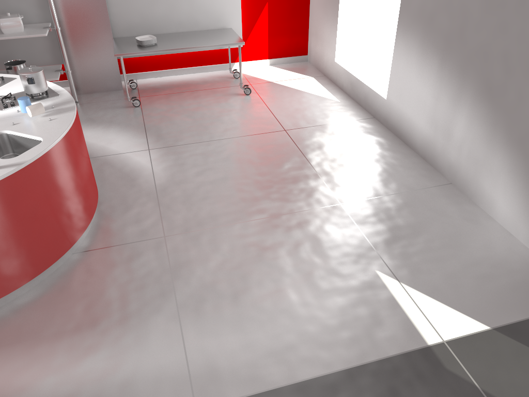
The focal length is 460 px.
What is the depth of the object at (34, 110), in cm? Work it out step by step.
Edge pixels: (27, 112), (43, 106)
Physical size ≈ 13.0 cm
Size in the image = √((43 − 27)² + (112 − 106)²) = 17 px
Depth = focal length × physical size ÷ size in the image = 460 × 13.0 ÷ 17 = 351.8 cm
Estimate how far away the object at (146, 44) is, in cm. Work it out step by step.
Edge pixels: (137, 45), (156, 41)
Physical size ≈ 23.5 cm
Size in the image = √((156 − 137)² + (45 − 41)²) = 19 px
Depth = focal length × physical size ÷ size in the image = 460 × 23.5 ÷ 19 = 568.9 cm
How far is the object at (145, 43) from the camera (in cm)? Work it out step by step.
Edge pixels: (137, 44), (156, 43)
Physical size ≈ 24.1 cm
Size in the image = √((156 − 137)² + (44 − 43)²) = 19 px
Depth = focal length × physical size ÷ size in the image = 460 × 24.1 ÷ 19 = 583.5 cm
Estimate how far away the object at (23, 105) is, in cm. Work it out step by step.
Edge pixels: (21, 96), (26, 113)
Physical size ≈ 12.7 cm
Size in the image = √((26 − 21)² + (113 − 96)²) = 18 px
Depth = focal length × physical size ÷ size in the image = 460 × 12.7 ÷ 18 = 324.6 cm
